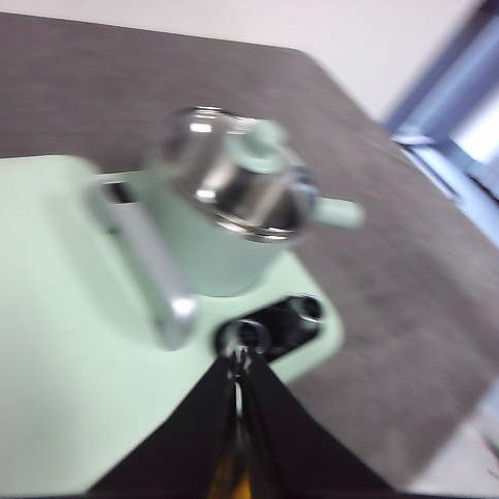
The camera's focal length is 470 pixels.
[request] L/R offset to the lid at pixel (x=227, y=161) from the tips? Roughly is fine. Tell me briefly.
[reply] 11 mm left or so.
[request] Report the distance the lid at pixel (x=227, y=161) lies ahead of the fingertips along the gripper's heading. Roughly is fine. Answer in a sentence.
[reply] I'd say 307 mm.
